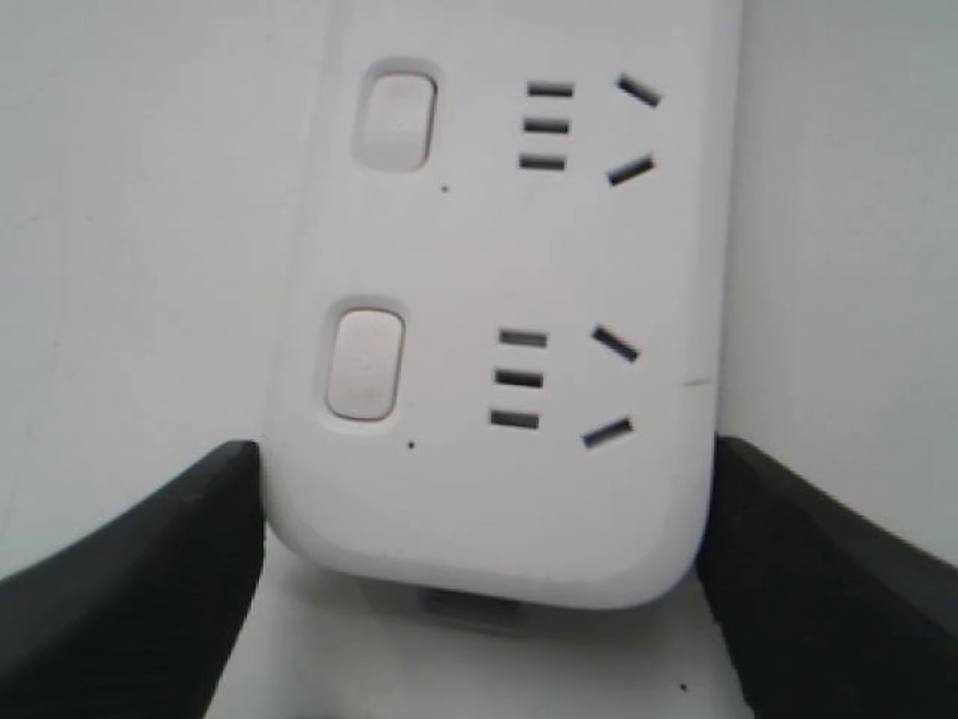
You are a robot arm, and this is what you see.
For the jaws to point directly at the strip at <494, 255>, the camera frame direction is up.
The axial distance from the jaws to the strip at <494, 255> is 0.8 cm.
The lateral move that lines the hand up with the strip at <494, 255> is 0.1 cm right.
